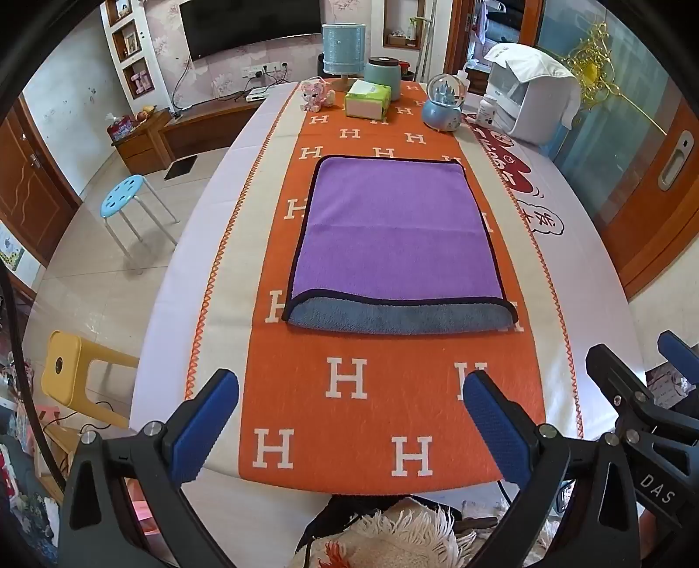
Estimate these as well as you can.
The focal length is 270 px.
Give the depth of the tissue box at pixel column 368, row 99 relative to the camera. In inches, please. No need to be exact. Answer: 21 inches
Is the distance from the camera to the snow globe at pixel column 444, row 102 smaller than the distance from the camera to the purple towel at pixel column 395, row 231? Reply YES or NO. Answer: NO
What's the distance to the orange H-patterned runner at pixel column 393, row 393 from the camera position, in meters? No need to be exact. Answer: 0.28 meters
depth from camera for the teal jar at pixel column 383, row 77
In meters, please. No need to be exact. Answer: 0.57 meters
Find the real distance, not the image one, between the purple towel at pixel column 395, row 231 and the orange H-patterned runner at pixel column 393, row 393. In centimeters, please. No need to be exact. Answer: 23 centimeters
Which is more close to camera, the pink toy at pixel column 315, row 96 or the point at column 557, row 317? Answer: The point at column 557, row 317
